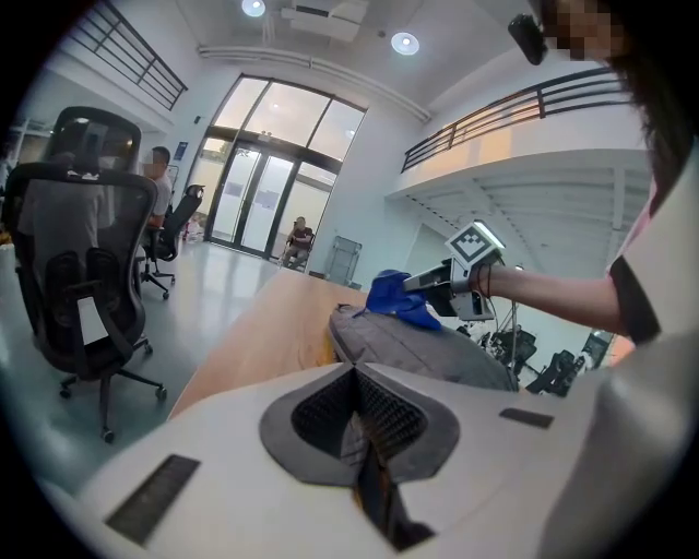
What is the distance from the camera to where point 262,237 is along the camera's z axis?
138.98 inches

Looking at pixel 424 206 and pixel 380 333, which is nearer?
pixel 380 333

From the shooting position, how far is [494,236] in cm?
253.9

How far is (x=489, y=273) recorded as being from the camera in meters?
0.23

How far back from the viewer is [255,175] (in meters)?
3.09

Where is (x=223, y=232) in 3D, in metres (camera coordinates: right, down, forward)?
(-3.030, -1.164, 3.236)

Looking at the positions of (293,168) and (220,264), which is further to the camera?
(293,168)

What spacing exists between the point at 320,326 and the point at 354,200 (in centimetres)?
365.0

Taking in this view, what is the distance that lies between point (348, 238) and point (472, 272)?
11.803 ft

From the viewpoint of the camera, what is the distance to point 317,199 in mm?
3609

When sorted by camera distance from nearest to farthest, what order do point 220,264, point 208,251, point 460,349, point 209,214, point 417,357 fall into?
point 417,357 → point 460,349 → point 220,264 → point 208,251 → point 209,214

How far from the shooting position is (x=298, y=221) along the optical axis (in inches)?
129.72

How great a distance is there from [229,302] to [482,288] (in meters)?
2.10

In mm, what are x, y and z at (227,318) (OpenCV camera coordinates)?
(-1209, 363, 1369)

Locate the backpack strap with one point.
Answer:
(365, 465)

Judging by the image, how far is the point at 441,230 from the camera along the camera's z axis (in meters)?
4.16

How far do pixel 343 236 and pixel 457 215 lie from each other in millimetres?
2735

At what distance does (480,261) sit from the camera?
228mm
